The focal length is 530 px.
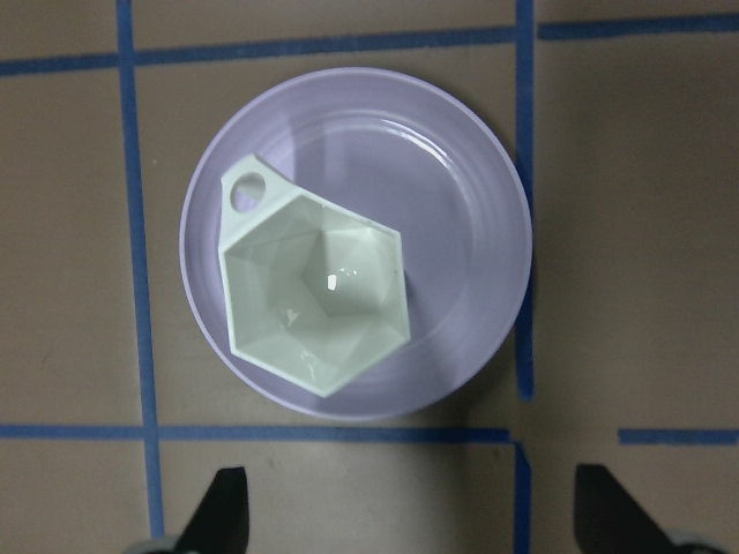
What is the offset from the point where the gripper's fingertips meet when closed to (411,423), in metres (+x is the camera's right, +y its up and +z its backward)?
(0.011, -0.033, -0.173)

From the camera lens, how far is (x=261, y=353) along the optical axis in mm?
234

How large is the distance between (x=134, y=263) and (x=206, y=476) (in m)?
0.146

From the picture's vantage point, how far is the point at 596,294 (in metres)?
0.315

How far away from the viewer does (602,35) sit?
0.300 meters

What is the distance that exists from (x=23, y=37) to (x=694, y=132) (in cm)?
40.8

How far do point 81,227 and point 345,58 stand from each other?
0.199 metres

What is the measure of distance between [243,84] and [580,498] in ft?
0.934

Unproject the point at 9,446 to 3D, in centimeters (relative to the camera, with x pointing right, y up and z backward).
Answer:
(-24.8, -11.6, -36.1)

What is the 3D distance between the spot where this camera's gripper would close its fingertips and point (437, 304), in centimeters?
16.4

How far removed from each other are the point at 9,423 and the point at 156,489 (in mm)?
111

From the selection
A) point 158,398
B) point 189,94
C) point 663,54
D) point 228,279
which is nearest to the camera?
point 228,279

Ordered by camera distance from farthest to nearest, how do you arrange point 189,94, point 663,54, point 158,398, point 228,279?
point 158,398 > point 189,94 > point 663,54 > point 228,279

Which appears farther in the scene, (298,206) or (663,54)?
(663,54)

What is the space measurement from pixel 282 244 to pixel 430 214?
0.089 meters

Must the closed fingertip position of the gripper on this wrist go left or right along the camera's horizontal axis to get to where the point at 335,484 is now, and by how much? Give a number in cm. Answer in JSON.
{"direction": "left", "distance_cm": 3.7}

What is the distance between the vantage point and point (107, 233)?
0.340m

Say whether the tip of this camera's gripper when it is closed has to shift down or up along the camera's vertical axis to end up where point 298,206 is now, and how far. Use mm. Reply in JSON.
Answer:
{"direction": "up", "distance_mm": 89}

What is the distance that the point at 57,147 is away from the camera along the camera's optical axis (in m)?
0.337

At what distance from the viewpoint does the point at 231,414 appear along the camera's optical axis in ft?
1.130

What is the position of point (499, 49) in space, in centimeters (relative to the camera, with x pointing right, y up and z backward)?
(7.1, 13.0, -30.6)

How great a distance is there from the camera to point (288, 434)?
1.123 feet

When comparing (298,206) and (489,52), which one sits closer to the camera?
(298,206)

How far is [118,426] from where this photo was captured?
0.352 meters

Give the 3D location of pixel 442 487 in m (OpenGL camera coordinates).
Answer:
(0.043, -0.133, -0.336)

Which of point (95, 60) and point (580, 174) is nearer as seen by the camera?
point (580, 174)

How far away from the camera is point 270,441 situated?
344 mm
